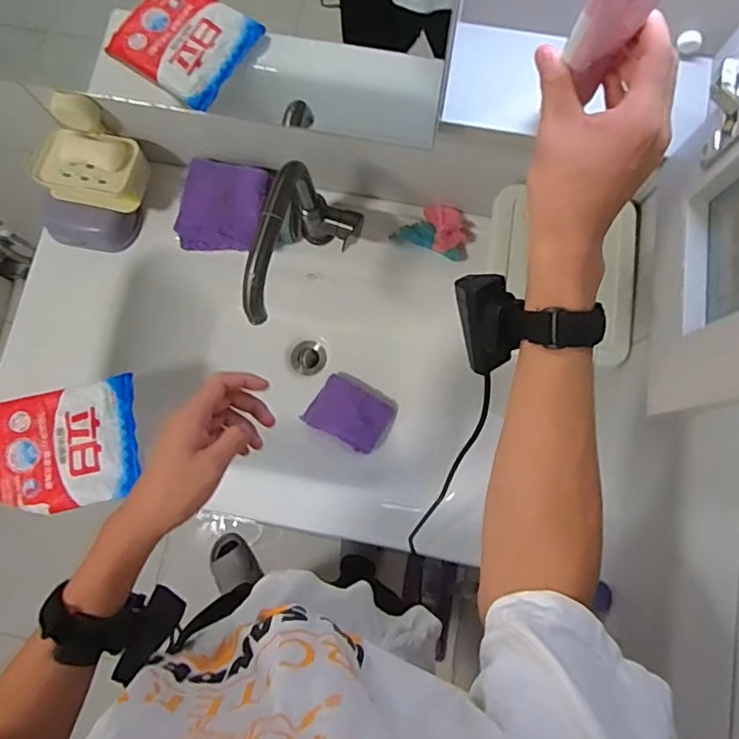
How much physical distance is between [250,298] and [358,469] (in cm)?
36.7

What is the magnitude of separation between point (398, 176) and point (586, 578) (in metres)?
0.584

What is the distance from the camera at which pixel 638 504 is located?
1.890ft

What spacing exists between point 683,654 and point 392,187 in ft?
2.077

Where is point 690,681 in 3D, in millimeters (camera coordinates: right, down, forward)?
(240, 234, 448)

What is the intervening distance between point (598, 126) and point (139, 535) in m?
0.410

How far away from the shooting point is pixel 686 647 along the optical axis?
1.511ft

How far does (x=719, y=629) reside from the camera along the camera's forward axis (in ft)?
1.384

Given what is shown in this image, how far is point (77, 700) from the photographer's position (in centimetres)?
44.8

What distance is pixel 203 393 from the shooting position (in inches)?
18.22

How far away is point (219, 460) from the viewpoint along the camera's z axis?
45.5 cm

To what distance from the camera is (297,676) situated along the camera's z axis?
36.4 centimetres

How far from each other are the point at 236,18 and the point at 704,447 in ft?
2.829

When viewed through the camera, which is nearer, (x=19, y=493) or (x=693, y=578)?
(x=693, y=578)

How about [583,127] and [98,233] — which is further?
[98,233]

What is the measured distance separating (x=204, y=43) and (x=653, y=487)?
0.875 metres

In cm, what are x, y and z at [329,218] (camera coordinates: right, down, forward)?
(-5.4, -20.2, 77.3)

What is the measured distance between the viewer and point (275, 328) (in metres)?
0.939

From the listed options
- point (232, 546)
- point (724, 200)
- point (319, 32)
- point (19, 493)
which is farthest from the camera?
point (319, 32)

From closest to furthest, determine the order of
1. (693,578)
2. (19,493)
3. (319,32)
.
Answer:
1. (693,578)
2. (19,493)
3. (319,32)

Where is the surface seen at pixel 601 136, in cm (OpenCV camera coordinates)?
(13.8, -13.8, 34.1)

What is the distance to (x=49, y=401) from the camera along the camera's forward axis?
0.804 m

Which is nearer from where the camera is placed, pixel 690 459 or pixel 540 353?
pixel 540 353
